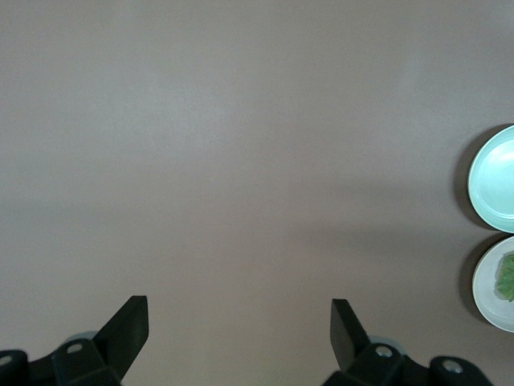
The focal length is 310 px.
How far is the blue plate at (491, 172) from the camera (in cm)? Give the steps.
Real size ≈ 15.7 cm
Opposite edges: (491, 138), (491, 225)
Apparent size = 225 - 138 = 87 px
Depth = focal length * real size / apparent size = 310 * 15.7 / 87 = 55.9 cm
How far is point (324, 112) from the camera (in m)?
0.565
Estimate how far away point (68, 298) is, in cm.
65.1
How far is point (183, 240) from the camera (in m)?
0.617
